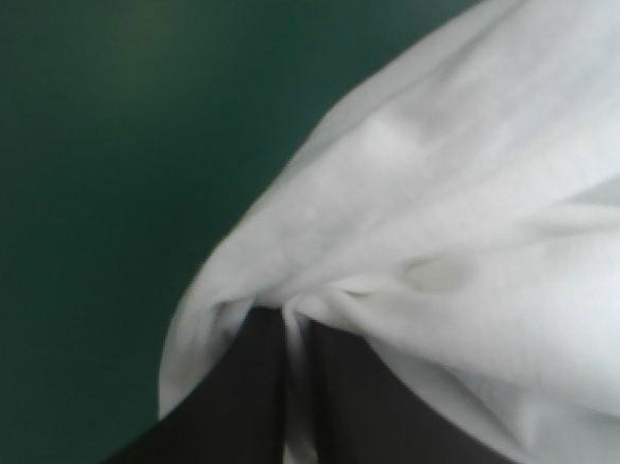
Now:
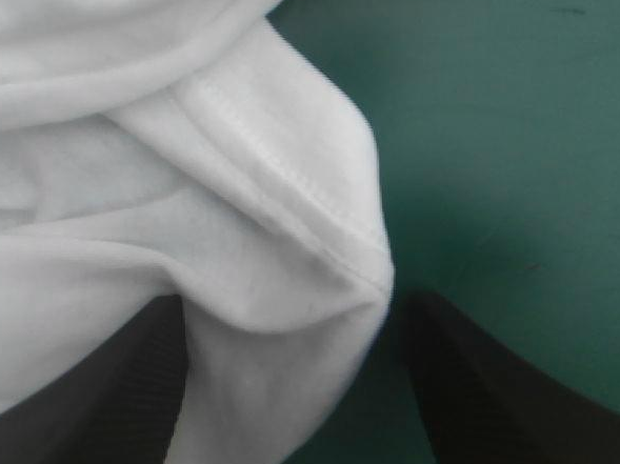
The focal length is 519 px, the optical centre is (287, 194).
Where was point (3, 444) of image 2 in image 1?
on the gripper
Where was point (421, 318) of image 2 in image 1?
on the gripper
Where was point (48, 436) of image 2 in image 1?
on the gripper
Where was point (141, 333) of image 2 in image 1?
on the gripper
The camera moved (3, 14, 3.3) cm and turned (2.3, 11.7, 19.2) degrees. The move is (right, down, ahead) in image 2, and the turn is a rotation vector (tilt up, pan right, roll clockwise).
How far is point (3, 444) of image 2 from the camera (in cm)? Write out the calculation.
Same point in image 1: it moves with the camera, so can't triangulate
Estimated depth ≈ 6.5 cm
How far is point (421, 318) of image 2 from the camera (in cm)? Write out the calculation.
Same point in image 1: it moves with the camera, so can't triangulate
Estimated depth ≈ 11.1 cm
